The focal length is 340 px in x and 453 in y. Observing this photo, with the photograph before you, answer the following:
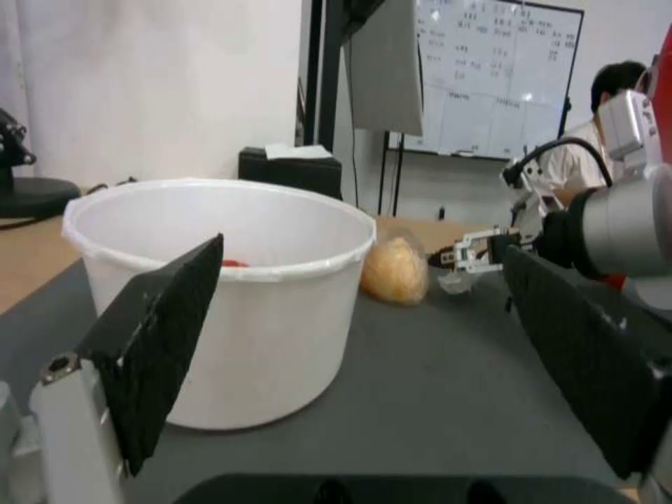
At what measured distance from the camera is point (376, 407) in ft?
0.856

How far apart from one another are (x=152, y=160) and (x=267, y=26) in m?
0.325

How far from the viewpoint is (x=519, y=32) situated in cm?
264.8

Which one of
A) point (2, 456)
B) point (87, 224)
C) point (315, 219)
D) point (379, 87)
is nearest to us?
point (2, 456)

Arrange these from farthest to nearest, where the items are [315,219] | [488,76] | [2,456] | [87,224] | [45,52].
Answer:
[488,76] > [45,52] > [315,219] > [87,224] > [2,456]

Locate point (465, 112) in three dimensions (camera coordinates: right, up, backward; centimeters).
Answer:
(106.9, 86.5, -276.7)

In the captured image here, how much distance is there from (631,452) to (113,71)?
2.770 feet

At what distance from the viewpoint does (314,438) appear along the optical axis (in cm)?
23.1

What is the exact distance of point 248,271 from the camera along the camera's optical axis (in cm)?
17.8

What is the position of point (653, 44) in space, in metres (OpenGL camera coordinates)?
(2.714, 1.334, -2.864)

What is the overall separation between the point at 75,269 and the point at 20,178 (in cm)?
34.0

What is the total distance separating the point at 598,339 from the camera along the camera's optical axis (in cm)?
8.2

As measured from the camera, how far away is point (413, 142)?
9.082ft

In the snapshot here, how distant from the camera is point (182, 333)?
9.4cm

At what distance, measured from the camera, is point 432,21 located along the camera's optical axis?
100.20 inches

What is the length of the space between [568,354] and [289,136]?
71.9cm

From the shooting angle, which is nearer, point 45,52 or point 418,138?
point 45,52

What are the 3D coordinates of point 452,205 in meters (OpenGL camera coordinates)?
(1.089, 0.332, -3.150)

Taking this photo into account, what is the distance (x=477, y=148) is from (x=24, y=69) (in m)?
2.872

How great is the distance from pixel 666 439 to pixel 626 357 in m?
0.014

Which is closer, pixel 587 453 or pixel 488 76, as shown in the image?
pixel 587 453

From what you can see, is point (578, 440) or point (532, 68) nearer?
point (578, 440)

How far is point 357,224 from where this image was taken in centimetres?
31.3
